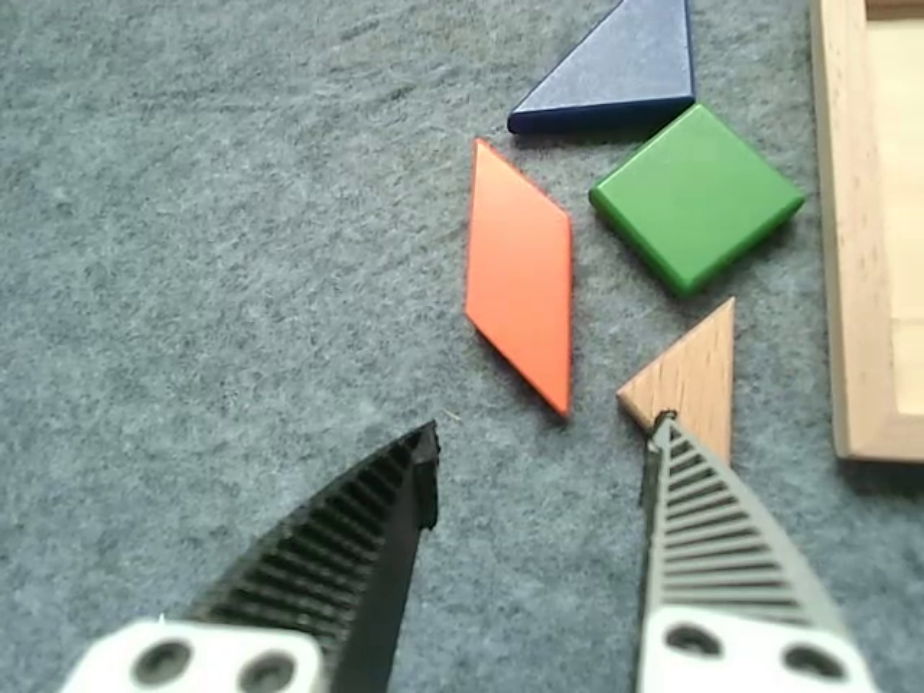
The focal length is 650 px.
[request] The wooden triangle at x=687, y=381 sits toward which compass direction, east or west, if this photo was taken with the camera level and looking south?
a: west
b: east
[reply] a: west
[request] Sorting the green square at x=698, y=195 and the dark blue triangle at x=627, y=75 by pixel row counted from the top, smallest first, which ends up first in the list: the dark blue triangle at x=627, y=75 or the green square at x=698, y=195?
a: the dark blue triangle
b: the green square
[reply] a: the dark blue triangle
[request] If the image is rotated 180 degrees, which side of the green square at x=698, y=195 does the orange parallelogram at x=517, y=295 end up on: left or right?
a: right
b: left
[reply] a: right
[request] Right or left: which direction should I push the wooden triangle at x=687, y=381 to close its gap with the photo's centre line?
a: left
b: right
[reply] a: left
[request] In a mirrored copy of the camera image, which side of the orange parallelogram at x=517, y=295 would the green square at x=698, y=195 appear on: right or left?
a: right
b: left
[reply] b: left
